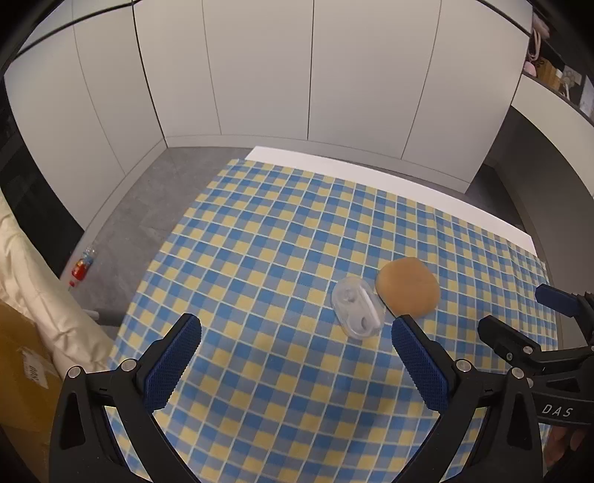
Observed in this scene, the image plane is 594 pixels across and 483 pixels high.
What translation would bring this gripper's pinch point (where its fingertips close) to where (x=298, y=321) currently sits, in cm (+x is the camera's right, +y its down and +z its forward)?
(0.2, 2.6, 6.2)

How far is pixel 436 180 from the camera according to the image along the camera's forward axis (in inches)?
39.48

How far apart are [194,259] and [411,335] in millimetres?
212

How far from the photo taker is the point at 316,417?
14.7cm

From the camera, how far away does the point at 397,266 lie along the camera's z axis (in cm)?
20.7

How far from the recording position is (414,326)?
0.092m

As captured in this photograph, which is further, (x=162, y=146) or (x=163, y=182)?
(x=162, y=146)

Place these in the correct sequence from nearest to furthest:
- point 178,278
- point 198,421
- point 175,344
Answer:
point 175,344 → point 198,421 → point 178,278

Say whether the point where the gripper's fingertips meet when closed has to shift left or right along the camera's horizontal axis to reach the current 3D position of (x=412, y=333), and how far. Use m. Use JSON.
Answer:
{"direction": "right", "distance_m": 0.052}

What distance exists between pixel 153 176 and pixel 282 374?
1.266m

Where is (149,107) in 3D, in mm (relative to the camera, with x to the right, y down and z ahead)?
(-831, -821, 903)

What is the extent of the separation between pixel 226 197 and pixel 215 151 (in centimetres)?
103.9

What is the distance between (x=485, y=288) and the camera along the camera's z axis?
0.207 m

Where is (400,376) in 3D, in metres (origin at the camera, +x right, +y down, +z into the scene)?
(0.092, 0.110, 0.163)

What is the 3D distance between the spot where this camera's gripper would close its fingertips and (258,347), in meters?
0.074

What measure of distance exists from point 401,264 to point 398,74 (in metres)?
0.890

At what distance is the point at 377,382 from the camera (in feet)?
0.531

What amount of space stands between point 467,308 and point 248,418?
246mm

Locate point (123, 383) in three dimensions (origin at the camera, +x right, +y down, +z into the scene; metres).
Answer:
(-0.058, 0.044, 0.050)

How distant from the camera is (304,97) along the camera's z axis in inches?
32.92

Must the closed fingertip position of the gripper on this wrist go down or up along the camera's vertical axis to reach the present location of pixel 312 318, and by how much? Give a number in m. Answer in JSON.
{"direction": "down", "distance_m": 0.024}

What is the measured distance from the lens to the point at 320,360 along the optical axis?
174 millimetres

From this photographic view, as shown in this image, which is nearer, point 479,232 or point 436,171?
point 479,232

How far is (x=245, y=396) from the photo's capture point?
0.155 m

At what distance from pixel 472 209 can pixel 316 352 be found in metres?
0.323

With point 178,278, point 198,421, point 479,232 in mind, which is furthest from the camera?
point 479,232

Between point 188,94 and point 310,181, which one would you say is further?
point 188,94
